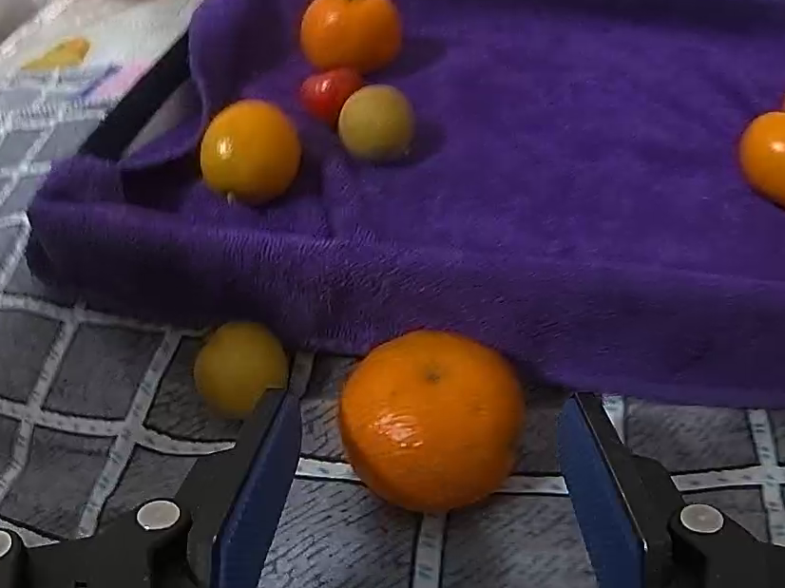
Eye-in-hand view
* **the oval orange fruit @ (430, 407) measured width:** 3.8 cm.
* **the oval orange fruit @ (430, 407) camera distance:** 11.3 cm.
